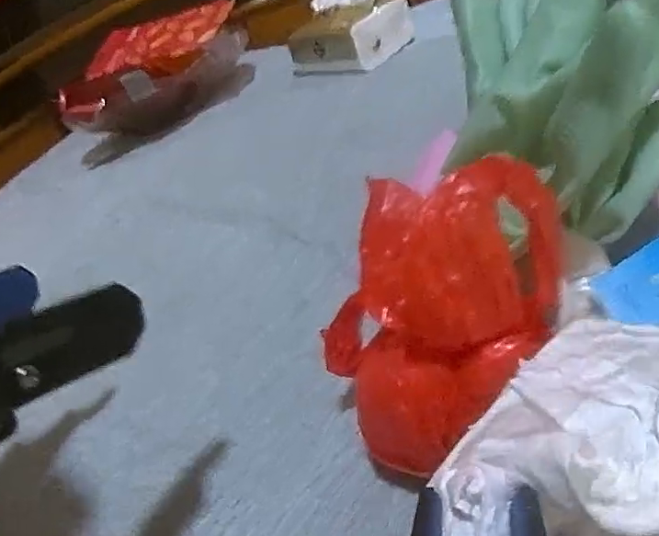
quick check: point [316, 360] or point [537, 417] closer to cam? Point [537, 417]
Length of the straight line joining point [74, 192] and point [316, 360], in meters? 0.480 metres
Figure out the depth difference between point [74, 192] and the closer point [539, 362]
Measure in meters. 0.462 metres
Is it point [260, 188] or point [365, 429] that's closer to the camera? Point [365, 429]
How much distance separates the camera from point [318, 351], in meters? 0.218 metres
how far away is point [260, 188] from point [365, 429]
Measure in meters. 0.255 metres
